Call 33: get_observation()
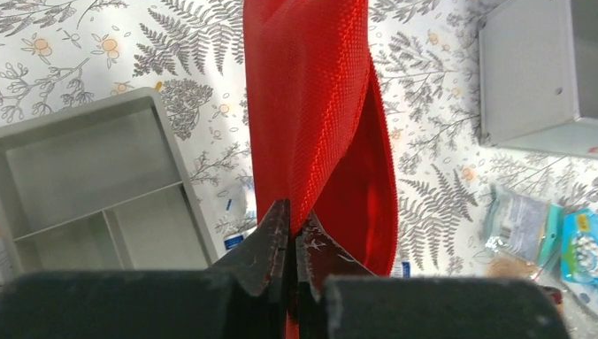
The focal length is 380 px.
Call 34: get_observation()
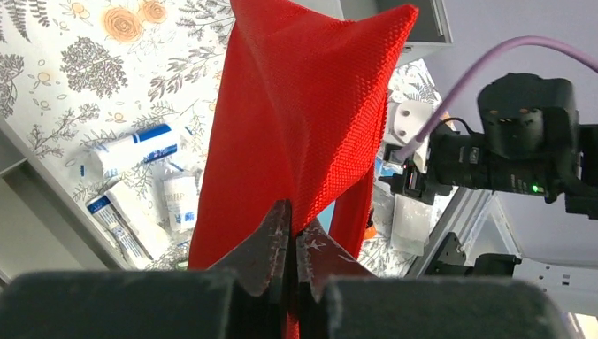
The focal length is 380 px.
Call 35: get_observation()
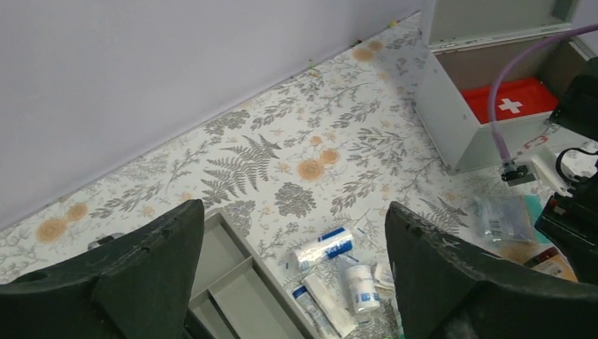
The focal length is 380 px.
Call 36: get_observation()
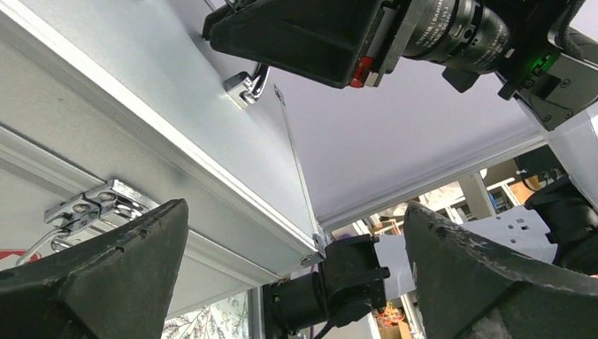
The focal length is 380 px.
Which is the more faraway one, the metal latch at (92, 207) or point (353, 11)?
Point (353, 11)
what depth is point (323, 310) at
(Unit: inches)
Around 18.4 in
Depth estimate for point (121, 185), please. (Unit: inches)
Around 5.8 in
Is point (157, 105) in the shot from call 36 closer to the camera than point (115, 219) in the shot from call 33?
Yes
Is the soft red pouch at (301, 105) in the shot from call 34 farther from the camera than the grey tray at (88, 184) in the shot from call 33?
No
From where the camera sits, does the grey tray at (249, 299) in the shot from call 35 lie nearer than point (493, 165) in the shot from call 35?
Yes
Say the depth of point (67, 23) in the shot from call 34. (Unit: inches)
Around 14.4 in
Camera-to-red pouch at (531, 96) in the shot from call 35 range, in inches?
Around 25.5 in
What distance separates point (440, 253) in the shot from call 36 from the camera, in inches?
Around 4.3 in
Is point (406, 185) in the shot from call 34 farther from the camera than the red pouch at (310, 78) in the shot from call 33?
Yes
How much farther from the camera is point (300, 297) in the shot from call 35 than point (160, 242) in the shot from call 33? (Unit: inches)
5.8 in
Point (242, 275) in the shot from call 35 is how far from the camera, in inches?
Around 19.9 in
